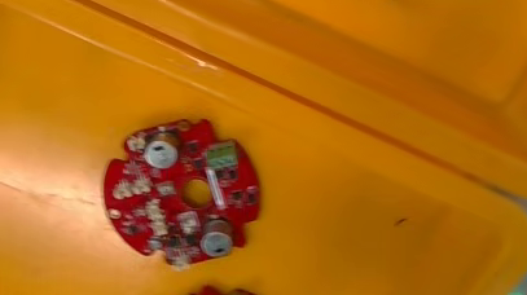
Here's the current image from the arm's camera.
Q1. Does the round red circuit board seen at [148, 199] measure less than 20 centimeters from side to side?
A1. Yep

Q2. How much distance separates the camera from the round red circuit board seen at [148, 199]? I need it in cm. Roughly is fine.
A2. 30 centimeters

